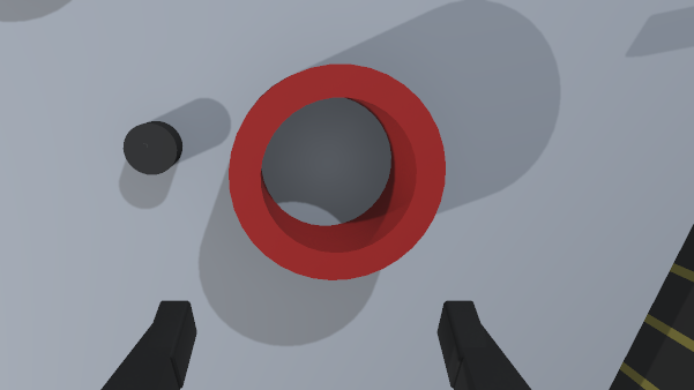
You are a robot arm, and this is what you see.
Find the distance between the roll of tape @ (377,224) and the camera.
25.4cm

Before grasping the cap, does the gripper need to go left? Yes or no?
Yes

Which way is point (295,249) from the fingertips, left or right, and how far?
Left 1.2cm

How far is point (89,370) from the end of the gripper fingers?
21.0cm

